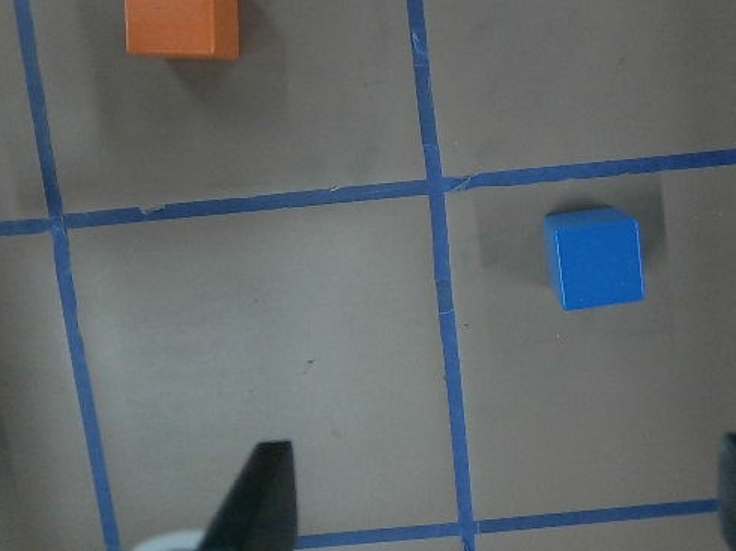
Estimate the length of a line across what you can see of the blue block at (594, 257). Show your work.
Real size ~ 5.8 cm
Endpoints: (589, 211), (601, 305)
Size in the image = sqrt((601 - 589)**2 + (305 - 211)**2) = 95 px
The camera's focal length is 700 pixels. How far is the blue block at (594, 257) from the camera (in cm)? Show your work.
Depth = focal length * real size / size in the image = 700 * 5.8 / 95 = 42.7 cm
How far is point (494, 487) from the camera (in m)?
0.476
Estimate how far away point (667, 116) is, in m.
0.442
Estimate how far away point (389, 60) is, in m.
0.436
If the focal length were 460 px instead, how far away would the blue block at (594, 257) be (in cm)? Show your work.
Depth = focal length * real size / size in the image = 460 * 5.8 / 95 = 28.1 cm
